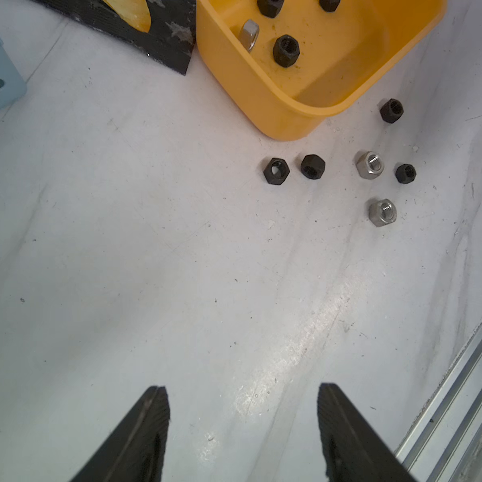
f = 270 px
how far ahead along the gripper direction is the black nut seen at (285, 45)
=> Roughly 26.7 cm ahead of the tips.
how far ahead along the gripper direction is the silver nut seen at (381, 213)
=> Roughly 19.3 cm ahead of the tips.
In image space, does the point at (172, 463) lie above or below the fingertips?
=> In the photo, the point at (172, 463) is below the fingertips.
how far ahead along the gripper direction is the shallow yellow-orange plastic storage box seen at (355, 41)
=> Roughly 30.7 cm ahead of the tips.
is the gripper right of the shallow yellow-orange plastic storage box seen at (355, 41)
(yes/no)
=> No
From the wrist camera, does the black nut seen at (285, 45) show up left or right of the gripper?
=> My answer: right.
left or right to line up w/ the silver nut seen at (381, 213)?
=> Right, judging by the image.
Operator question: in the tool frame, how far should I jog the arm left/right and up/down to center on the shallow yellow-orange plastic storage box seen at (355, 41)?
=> Shift 13.9 cm to the right and 13.9 cm up.
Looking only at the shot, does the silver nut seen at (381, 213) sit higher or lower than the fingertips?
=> In the shot, the silver nut seen at (381, 213) appears higher than the fingertips.
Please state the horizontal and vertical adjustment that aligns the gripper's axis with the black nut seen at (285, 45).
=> The alignment correction needed for the black nut seen at (285, 45) in the gripper's own frame is 5.4 cm to the right and 13.0 cm up.
